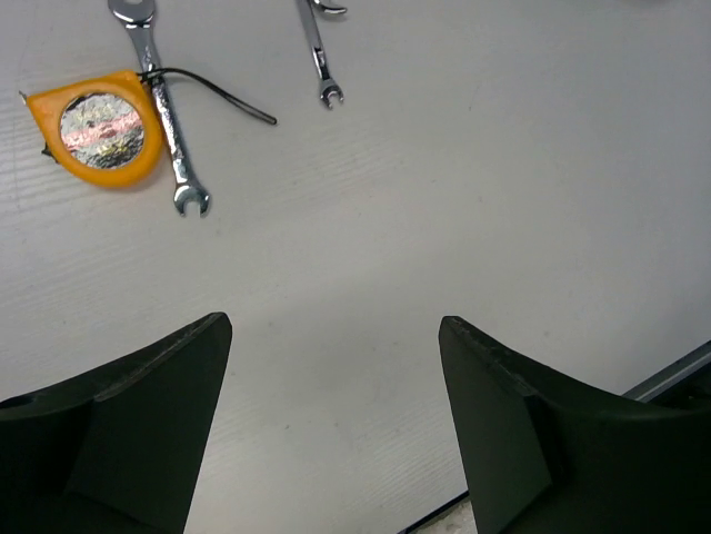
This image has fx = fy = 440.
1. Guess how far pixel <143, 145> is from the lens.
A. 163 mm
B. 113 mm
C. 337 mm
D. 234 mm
D.
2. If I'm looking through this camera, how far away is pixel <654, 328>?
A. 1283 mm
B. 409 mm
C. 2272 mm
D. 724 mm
B.
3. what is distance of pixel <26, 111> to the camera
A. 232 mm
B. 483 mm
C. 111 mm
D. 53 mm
A.
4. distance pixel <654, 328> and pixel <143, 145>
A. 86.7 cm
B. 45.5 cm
B.
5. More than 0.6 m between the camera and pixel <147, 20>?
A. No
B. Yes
A.
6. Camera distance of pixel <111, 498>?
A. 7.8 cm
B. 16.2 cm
A.
